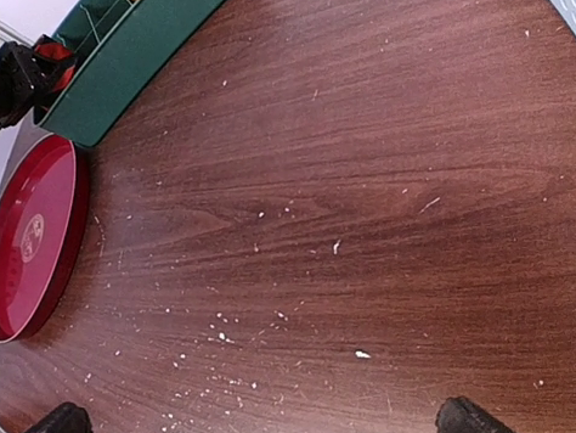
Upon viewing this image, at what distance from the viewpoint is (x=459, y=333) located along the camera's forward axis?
20.1 cm

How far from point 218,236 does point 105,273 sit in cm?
14.7

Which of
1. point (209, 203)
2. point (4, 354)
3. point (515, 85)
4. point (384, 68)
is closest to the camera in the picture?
point (515, 85)

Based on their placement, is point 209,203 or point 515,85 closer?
point 515,85

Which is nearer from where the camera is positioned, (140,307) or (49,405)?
(140,307)

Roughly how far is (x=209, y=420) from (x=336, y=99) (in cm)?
24.8

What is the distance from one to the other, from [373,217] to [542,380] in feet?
0.45

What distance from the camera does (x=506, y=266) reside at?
19.9cm

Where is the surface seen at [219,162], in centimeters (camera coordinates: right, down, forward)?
(-5.7, -4.5, 34.0)

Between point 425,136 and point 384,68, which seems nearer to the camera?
point 425,136

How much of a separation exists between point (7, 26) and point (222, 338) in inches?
35.12

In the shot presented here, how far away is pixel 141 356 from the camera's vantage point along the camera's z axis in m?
0.31

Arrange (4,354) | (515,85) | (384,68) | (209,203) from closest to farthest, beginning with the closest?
1. (515,85)
2. (384,68)
3. (209,203)
4. (4,354)

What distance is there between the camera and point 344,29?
0.32 m

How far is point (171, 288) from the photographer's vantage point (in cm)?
31.9

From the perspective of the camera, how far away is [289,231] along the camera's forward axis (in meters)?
0.28

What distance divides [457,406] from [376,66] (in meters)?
0.26

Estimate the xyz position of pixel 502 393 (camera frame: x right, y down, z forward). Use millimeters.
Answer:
(110, 89, 178)

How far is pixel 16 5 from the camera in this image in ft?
2.15

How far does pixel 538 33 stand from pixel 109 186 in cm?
42.4

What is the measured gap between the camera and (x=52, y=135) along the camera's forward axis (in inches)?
20.14

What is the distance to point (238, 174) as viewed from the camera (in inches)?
12.73

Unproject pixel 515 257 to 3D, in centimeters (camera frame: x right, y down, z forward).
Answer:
(12.2, 2.2, 19.8)
